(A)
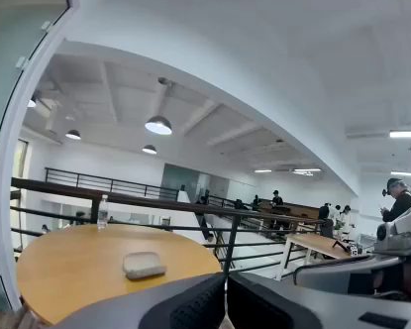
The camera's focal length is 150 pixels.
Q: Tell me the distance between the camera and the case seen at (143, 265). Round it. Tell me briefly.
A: About 0.5 m from the camera.
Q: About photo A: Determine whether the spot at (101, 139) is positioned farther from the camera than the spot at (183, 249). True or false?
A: True
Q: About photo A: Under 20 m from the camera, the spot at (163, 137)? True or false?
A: True
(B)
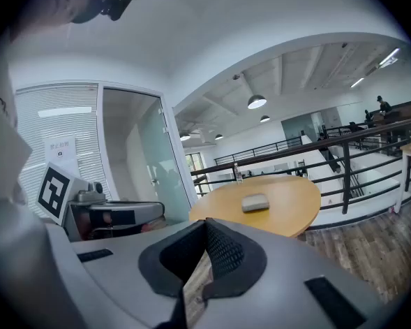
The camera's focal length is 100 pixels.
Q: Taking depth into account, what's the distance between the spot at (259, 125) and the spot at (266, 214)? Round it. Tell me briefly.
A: Around 7.0 m.
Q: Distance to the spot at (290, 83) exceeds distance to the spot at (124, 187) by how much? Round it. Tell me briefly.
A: 2.5 m more distance.
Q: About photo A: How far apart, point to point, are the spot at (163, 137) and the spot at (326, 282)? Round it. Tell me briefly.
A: Around 7.3 m.
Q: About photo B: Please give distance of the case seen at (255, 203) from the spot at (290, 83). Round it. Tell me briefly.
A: Around 6.4 m.
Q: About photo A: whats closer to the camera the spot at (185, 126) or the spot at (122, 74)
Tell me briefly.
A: The spot at (122, 74), by the look of it.
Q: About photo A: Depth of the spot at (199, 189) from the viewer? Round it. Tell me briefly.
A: 7.8 m or so.
